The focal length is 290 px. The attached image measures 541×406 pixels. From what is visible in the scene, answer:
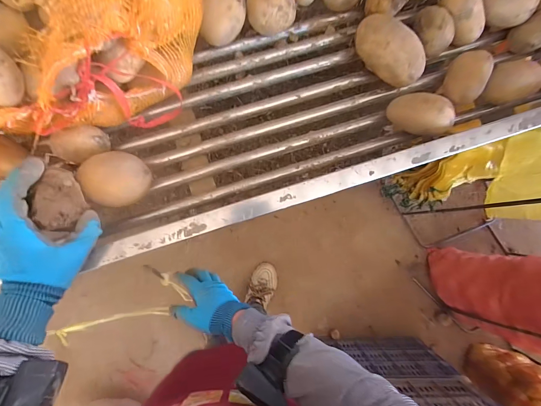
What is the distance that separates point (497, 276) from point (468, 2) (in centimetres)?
98.3

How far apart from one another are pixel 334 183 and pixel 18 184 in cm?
34.5

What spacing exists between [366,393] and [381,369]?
0.871m

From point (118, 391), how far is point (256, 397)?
1.223m

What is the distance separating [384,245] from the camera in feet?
4.416

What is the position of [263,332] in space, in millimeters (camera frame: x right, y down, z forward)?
(-10, 178, 386)

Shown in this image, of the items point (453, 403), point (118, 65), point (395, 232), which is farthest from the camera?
point (395, 232)

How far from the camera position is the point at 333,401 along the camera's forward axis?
31.8 centimetres

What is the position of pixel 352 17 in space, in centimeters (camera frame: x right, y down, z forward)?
(12.7, -29.1, 46.3)

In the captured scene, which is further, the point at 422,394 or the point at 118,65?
the point at 422,394

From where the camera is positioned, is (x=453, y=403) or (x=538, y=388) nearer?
(x=453, y=403)

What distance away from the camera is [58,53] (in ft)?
0.839

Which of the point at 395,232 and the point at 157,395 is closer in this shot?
the point at 157,395

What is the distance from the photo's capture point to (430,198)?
0.996m

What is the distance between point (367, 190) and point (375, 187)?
4.0 cm

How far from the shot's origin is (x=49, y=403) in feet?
0.759

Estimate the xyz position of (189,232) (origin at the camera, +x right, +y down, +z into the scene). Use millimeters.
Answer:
(-100, 36, 344)

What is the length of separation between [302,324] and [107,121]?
3.728ft

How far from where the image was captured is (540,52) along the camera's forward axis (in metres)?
0.473

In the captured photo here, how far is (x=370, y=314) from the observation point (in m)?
1.338

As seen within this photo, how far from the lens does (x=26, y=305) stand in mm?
271

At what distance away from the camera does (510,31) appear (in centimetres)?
47.3

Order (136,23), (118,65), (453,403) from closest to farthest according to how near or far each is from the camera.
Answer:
(136,23)
(118,65)
(453,403)
